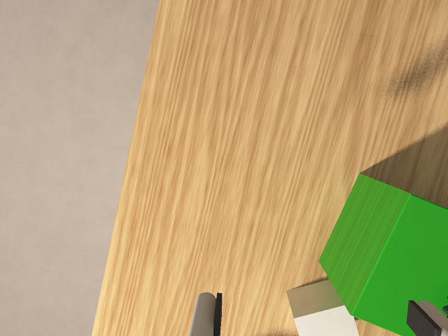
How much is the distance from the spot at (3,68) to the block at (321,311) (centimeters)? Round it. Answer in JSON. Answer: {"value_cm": 112}
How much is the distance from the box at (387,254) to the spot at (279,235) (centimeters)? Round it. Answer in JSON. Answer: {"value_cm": 11}
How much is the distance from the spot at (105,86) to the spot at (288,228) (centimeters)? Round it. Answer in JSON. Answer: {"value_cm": 86}
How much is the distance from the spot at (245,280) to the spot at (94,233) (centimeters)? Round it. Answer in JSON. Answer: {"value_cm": 86}
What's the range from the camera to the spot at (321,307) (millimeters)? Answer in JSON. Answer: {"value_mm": 281}
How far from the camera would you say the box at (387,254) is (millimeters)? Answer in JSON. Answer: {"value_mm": 220}
